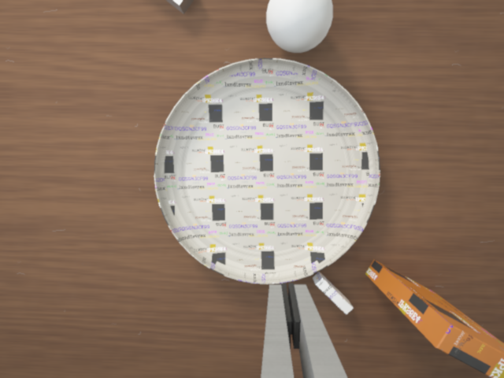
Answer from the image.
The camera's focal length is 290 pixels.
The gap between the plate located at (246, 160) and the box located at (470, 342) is 1.7 inches.
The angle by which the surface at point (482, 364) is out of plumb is 90 deg.
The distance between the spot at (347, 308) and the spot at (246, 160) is 8.2 inches.
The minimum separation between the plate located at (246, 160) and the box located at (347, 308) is 0.5 inches.
